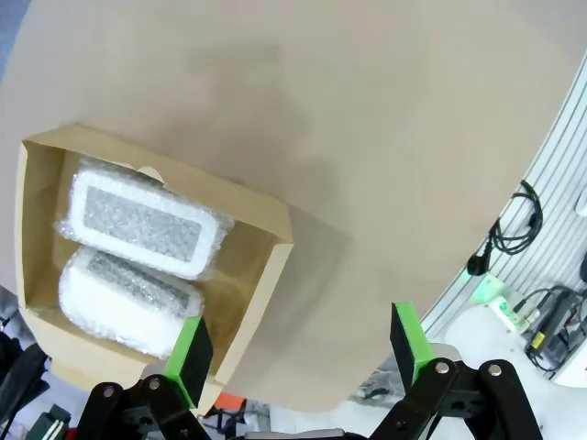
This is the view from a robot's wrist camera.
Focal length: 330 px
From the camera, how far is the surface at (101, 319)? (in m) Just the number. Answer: 0.268
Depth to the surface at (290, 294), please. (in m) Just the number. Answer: 0.379
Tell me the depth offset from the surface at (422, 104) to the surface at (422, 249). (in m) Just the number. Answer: 0.069
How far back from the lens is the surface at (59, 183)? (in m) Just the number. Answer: 0.289
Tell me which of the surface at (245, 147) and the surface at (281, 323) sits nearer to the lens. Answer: surface at (245, 147)
